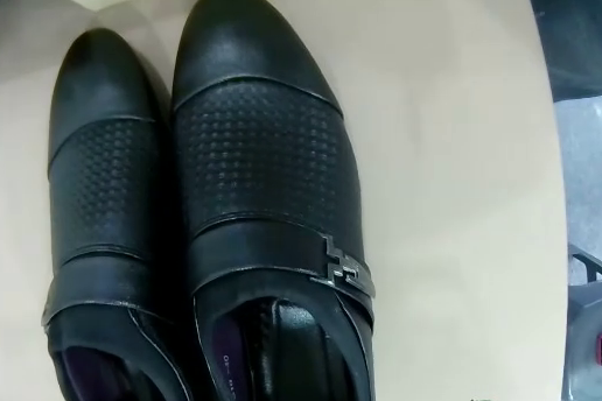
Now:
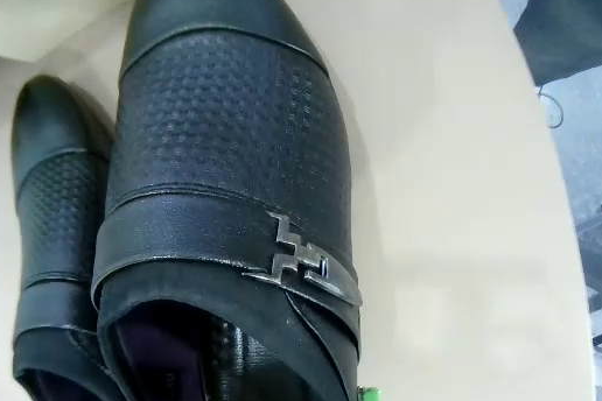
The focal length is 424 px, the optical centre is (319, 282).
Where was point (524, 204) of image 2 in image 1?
[532, 248]
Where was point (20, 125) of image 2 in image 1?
[72, 77]
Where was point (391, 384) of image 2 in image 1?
[393, 386]
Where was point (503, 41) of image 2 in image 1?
[543, 105]
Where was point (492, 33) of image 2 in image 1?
[537, 96]
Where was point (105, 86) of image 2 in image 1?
[164, 57]
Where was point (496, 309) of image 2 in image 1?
[493, 332]
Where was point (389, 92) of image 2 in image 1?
[442, 130]
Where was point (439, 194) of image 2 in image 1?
[466, 227]
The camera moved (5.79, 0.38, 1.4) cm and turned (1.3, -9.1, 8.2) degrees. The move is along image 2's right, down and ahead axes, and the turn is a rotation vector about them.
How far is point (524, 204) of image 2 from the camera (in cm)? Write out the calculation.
In image 1: (532, 248)
Lens distortion: too large to triangulate
Estimated depth ~ 21.1 cm
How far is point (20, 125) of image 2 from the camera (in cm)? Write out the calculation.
In image 1: (72, 77)
Lens distortion: too large to triangulate
Estimated depth ~ 19.5 cm
